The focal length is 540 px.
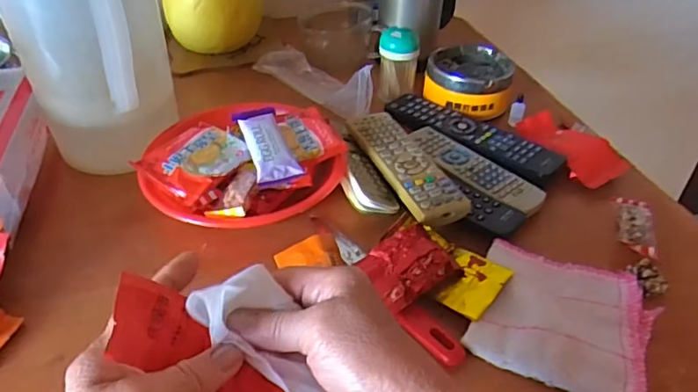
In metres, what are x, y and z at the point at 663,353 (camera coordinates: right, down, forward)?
(0.232, 0.116, 0.402)

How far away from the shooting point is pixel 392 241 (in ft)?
1.435

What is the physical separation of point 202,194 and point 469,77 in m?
0.340

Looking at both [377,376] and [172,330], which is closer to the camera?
[377,376]

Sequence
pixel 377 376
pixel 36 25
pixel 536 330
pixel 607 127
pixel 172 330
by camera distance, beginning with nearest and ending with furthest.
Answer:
1. pixel 377 376
2. pixel 172 330
3. pixel 536 330
4. pixel 36 25
5. pixel 607 127

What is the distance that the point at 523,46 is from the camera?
1064mm

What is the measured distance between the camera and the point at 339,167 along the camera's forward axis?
0.519m

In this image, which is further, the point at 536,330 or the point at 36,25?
the point at 36,25

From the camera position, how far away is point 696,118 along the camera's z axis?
1371mm

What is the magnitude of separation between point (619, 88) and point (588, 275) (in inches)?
36.85

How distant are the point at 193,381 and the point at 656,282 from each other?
14.40 inches

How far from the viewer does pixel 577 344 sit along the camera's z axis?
38.5 cm

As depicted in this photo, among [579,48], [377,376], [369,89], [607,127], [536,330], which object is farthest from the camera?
[607,127]

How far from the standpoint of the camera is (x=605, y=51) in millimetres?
1130

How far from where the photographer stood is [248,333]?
309 millimetres

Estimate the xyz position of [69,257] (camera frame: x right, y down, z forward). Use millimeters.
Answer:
(-242, 53, 472)

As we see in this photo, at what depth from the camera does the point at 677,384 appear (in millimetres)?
384

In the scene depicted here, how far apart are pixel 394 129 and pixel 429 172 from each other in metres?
0.085

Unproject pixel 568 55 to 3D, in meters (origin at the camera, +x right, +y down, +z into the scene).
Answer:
(0.439, -0.280, 1.089)

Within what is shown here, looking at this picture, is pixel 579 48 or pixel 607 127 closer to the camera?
pixel 579 48

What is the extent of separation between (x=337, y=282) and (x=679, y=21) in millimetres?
1215

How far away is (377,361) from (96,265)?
29.9 cm

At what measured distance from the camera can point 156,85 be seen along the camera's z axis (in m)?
0.525
